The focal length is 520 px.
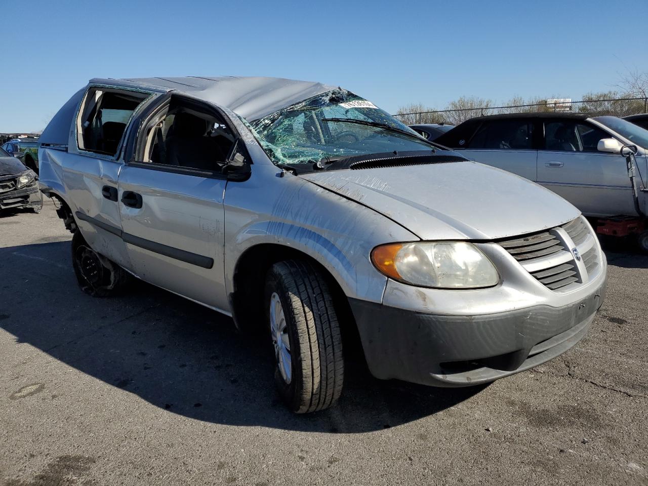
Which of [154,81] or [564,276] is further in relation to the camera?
[154,81]

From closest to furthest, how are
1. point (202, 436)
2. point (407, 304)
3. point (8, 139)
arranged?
point (407, 304) → point (202, 436) → point (8, 139)

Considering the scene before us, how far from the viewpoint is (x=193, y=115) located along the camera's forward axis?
143 inches

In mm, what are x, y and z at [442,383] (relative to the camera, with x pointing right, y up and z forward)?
(514, -610, 2266)

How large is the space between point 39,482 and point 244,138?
195 cm

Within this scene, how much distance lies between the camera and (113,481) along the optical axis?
224 cm

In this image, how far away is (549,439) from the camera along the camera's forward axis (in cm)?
242

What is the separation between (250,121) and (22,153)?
16009 mm

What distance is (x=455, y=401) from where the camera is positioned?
9.16 ft

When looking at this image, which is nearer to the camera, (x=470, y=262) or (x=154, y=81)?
(x=470, y=262)

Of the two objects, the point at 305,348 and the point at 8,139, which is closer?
the point at 305,348

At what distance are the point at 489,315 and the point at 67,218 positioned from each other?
157 inches

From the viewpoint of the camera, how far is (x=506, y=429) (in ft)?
8.25

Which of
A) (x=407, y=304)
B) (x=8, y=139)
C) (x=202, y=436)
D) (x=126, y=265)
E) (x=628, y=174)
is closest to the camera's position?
(x=407, y=304)

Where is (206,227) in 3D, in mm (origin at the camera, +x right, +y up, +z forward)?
(-680, 92, 3023)

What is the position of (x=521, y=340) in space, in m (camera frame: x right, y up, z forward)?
(0.84, -0.42, 2.24)

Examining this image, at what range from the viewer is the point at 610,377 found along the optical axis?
2953 mm

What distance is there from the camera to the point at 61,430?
2648mm

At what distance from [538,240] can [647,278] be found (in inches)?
124

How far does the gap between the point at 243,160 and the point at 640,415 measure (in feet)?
7.89

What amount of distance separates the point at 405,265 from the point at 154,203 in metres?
1.89

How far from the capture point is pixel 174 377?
3154 mm

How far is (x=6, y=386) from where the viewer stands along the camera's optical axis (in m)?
3.13
